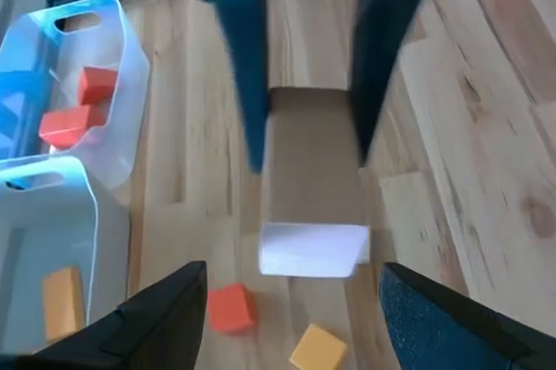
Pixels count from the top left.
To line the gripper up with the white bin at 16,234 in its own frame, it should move 0.265 meters to the left and 0.098 meters down.
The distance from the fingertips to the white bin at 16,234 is 0.388 meters.
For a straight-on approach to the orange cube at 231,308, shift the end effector 0.036 meters to the left and 0.111 meters down.
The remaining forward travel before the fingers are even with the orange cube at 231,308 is 0.153 meters.
